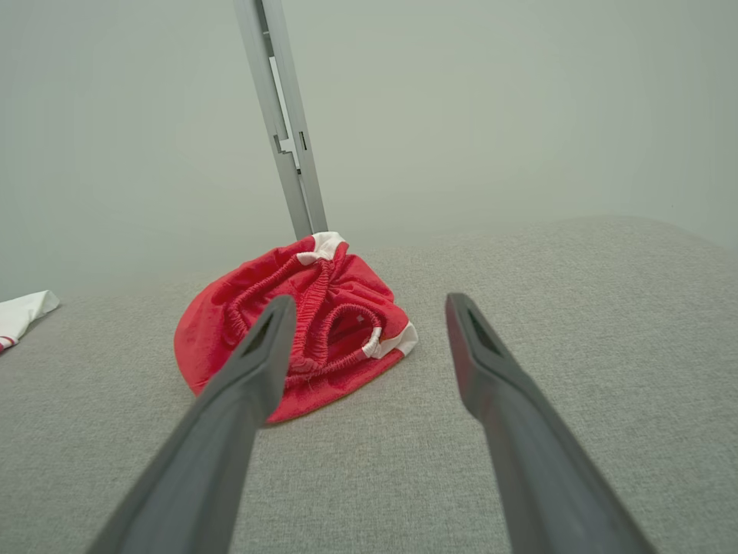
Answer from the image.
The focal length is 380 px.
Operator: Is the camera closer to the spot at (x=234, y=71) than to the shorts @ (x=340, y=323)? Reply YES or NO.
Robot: NO
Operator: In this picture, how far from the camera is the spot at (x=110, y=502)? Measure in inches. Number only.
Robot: 9.1
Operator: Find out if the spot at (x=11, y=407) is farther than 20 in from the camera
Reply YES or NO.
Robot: NO
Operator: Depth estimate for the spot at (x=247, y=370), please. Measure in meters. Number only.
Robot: 0.082
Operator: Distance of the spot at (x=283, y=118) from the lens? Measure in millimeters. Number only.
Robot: 746
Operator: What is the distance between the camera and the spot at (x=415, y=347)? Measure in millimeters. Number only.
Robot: 314
